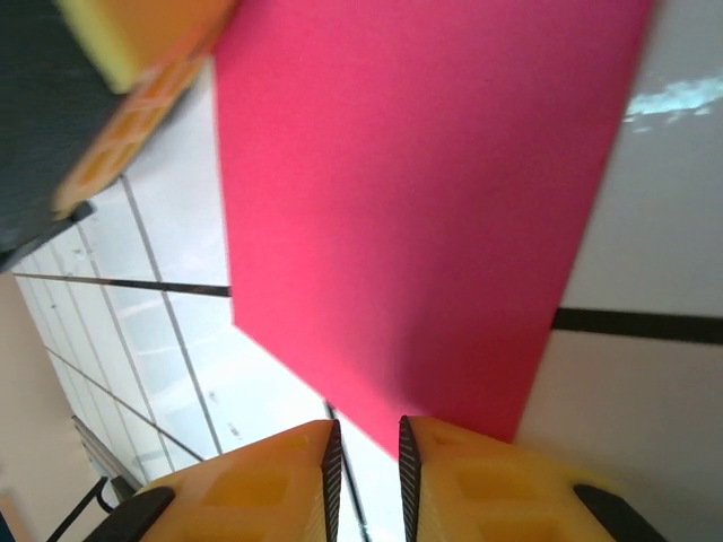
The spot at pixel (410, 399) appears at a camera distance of 10 centimetres.
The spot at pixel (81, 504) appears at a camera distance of 42 centimetres.
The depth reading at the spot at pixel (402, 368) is 10 centimetres.
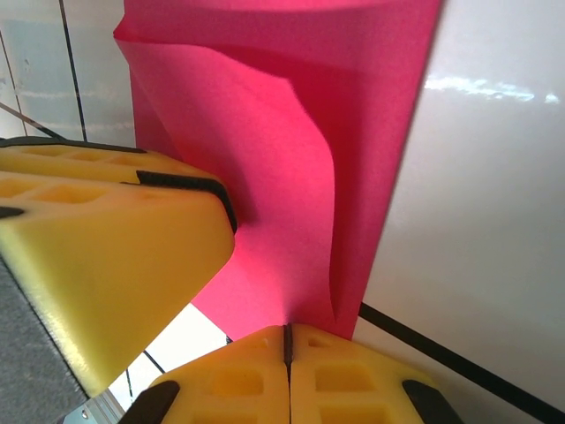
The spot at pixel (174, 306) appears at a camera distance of 7 centimetres.
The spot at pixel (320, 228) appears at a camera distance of 8 centimetres.
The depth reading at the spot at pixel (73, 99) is 15 centimetres.
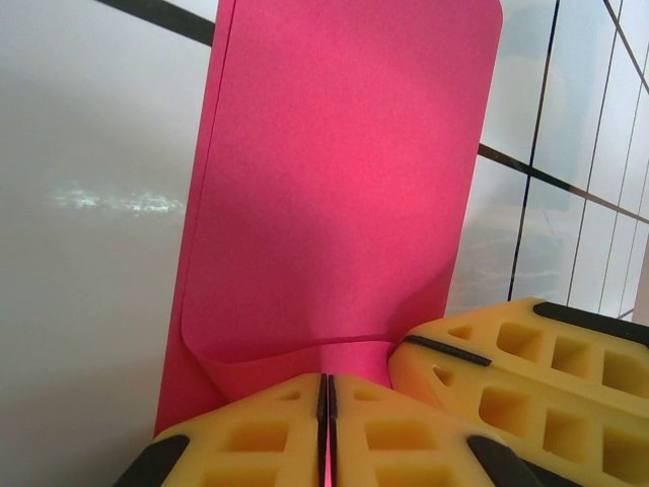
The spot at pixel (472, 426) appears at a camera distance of 7 centimetres.
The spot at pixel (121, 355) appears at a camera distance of 6 centimetres.
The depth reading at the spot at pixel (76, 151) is 6 centimetres.
